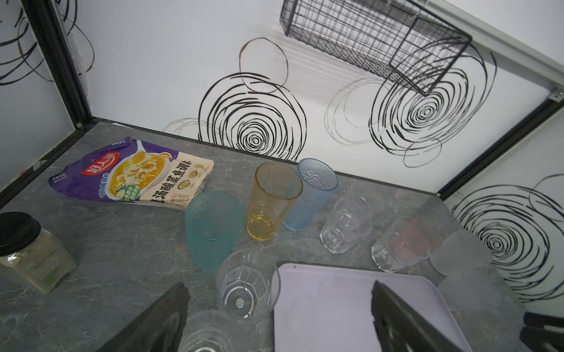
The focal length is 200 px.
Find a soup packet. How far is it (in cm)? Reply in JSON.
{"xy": [134, 171], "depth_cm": 39.1}
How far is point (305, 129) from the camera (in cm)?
59.4
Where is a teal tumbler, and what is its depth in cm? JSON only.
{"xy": [214, 215], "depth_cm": 28.1}
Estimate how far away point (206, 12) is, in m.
0.409
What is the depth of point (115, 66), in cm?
46.0
